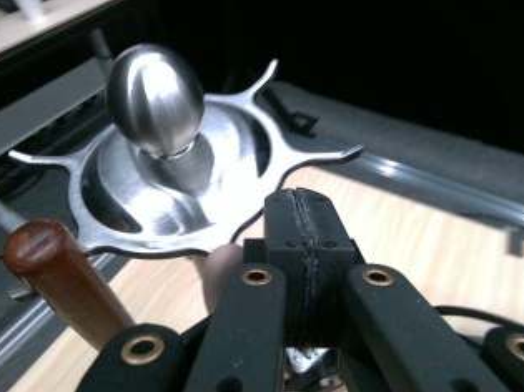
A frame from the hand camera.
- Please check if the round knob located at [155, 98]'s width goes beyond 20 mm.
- Yes
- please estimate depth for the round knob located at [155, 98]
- About 109 mm
